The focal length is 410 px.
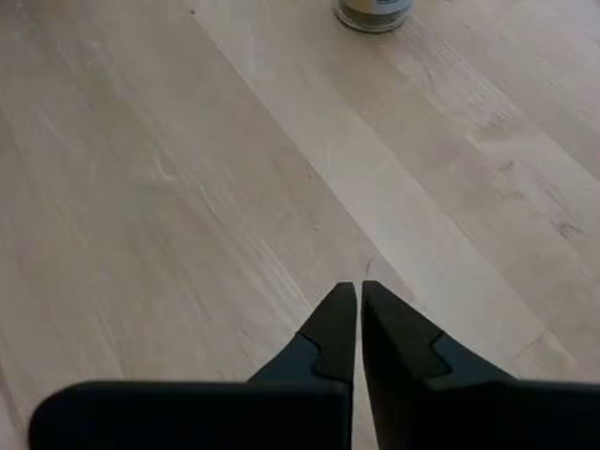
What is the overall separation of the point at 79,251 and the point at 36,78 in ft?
0.443

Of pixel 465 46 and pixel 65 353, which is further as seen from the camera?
pixel 465 46

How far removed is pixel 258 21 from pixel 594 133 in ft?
0.801

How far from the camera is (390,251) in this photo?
8.77 inches

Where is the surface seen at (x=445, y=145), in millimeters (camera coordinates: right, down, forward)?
(92, -50, 252)

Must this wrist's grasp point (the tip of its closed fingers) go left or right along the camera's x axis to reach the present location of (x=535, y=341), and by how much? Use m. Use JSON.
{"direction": "right", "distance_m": 0.105}

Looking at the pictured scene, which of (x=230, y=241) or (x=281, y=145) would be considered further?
(x=281, y=145)

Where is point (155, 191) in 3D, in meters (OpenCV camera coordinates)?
(-0.083, -0.019, 0.239)

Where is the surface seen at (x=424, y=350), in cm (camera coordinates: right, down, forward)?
(2.1, 2.1, 6.7)

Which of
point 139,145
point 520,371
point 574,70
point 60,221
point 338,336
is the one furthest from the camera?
point 574,70

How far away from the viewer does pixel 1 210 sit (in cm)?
23.5

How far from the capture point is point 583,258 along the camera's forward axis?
220 millimetres

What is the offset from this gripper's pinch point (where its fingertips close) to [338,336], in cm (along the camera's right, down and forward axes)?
(-0.9, 0.1, -3.7)

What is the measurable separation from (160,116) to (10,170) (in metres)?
0.091

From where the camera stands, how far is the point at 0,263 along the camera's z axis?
22.2 centimetres

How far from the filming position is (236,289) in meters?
0.215

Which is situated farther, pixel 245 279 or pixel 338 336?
pixel 245 279

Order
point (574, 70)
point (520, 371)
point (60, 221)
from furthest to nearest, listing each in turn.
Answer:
1. point (574, 70)
2. point (60, 221)
3. point (520, 371)

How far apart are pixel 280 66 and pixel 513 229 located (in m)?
0.183

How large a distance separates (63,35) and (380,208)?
253mm

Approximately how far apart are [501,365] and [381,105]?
0.170 metres

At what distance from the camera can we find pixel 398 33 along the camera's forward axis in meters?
0.293

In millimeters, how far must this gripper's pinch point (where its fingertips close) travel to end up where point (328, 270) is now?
110

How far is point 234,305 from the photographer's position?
211mm

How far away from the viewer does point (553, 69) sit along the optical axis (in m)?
0.279

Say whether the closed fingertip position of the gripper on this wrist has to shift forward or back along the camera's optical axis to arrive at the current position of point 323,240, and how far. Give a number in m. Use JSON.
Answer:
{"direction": "forward", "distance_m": 0.118}

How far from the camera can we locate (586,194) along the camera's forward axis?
0.778ft
